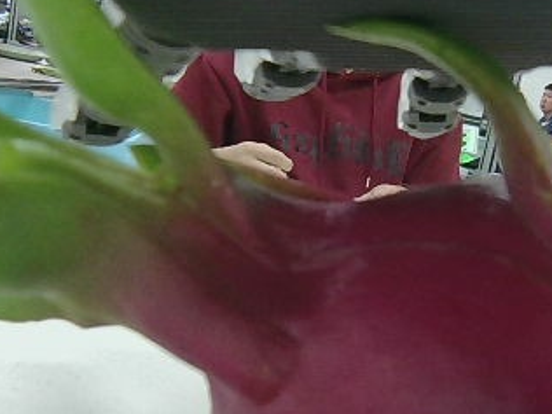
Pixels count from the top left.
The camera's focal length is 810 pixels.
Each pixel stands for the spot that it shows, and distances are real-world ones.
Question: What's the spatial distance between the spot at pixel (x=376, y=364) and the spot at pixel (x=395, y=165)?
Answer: 1320 millimeters

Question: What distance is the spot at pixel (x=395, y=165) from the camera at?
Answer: 1398 millimeters

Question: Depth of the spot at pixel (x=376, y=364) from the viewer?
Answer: 96 millimeters

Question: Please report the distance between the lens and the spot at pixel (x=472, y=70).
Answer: 99 millimeters

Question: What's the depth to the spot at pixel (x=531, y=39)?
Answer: 100 millimeters

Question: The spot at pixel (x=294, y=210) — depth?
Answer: 104 millimeters

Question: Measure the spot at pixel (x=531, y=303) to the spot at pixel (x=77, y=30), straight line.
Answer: 62 millimeters

